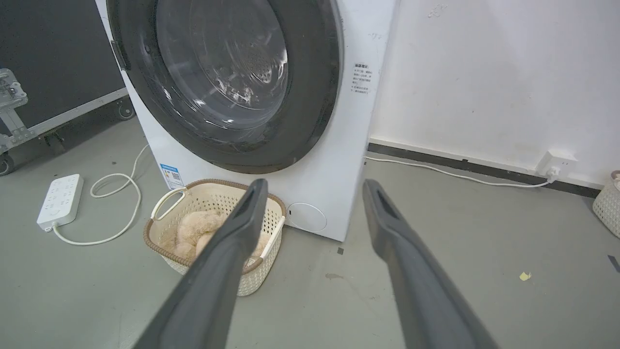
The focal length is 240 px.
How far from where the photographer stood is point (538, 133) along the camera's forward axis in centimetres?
82.7

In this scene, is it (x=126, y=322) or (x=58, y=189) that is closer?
(x=126, y=322)

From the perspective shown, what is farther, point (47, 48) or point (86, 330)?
point (47, 48)

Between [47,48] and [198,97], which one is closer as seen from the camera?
[198,97]

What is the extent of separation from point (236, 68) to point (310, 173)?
0.923 ft

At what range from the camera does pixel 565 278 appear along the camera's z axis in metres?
0.619

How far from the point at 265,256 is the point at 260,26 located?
1.452 ft

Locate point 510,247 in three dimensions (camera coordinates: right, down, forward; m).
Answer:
(0.607, 0.232, 0.702)

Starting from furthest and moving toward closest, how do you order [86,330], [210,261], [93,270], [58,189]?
[58,189], [93,270], [86,330], [210,261]

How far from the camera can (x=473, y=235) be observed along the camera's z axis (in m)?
0.736

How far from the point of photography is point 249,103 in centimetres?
55.1

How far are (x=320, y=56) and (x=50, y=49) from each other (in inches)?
46.00

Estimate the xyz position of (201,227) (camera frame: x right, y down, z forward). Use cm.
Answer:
(-25.6, 13.4, 56.6)

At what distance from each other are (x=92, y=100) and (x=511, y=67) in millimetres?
1671

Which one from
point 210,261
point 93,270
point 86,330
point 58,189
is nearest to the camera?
point 210,261

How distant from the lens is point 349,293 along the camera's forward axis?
0.589 metres

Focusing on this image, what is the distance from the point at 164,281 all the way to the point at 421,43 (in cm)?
103.5

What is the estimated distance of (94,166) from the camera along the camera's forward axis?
37.42 inches

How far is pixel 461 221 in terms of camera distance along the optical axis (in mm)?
780

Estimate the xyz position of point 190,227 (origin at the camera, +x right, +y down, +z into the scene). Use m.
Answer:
(-0.290, 0.138, 0.580)

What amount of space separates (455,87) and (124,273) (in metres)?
1.160

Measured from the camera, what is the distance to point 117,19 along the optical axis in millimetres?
448

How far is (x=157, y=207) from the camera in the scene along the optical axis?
0.562 metres
